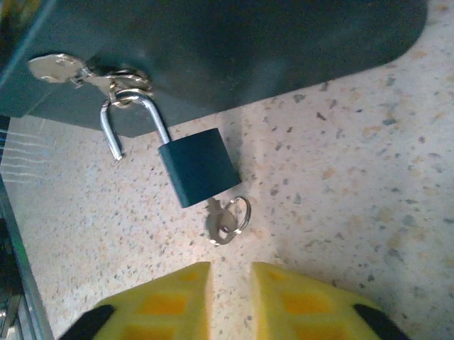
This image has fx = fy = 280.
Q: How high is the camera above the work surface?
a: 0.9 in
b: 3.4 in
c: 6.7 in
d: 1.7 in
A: b
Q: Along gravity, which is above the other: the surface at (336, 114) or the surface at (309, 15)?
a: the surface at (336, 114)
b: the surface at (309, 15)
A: b
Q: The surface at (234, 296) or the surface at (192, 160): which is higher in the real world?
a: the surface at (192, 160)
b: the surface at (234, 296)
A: a
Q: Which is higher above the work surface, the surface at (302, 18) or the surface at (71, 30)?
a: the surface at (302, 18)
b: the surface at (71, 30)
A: b
